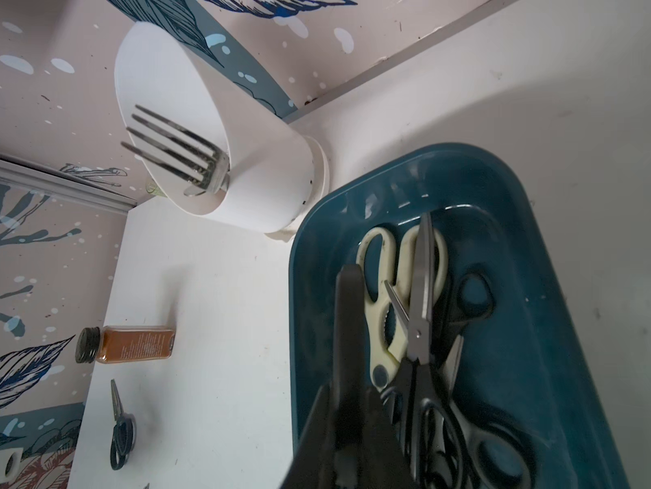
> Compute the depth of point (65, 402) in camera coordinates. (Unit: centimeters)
Maybe 65.9 cm.
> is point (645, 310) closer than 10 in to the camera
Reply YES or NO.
YES
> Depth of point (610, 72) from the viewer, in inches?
I'd say 6.4 in.
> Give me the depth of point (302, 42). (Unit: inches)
Approximately 12.2 in.
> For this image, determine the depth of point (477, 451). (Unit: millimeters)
Somewhere near 158 mm.
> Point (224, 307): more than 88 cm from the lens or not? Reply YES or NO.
NO
